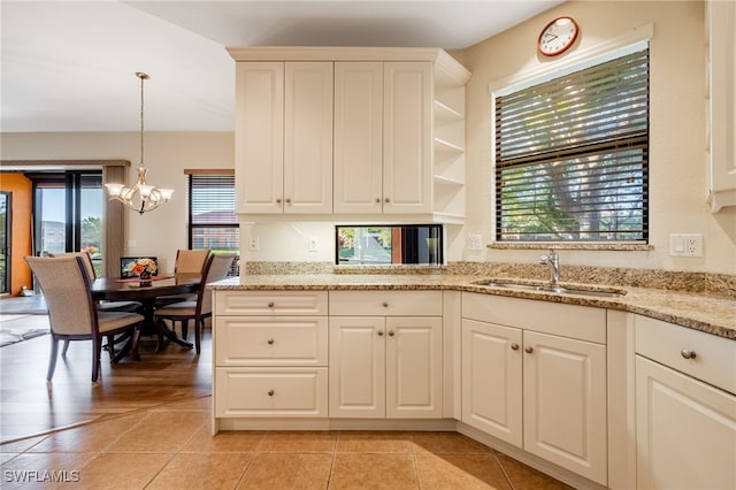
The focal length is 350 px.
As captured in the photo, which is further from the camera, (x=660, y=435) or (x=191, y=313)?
(x=191, y=313)

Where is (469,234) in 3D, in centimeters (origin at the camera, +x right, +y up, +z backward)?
(73, 8, -255)

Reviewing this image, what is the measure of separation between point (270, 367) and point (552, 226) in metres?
1.93

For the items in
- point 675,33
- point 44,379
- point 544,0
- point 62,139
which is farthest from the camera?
point 62,139

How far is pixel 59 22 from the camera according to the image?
2.69 metres

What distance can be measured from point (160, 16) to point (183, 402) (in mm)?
2644

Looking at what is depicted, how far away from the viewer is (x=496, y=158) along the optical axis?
2.46 meters

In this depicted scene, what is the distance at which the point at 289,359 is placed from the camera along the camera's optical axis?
2062mm

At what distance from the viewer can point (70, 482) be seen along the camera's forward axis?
1.70 metres

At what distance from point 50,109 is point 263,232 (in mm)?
4141

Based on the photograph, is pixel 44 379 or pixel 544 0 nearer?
pixel 544 0

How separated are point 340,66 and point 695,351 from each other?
7.45 ft

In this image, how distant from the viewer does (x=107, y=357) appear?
3646 millimetres

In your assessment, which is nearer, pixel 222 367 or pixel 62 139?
pixel 222 367

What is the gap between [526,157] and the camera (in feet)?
7.64

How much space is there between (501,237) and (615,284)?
0.72m

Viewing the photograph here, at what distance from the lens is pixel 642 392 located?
4.46 feet

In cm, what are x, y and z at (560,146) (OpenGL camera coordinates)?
(119, 61, -219)

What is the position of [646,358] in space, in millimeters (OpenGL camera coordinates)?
(1052, -427, -1339)

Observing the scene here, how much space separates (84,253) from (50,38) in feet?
8.04

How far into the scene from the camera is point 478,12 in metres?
2.24

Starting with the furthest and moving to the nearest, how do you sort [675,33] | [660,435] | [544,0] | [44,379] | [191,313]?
[191,313] > [44,379] > [544,0] > [675,33] > [660,435]

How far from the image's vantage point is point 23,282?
7047mm
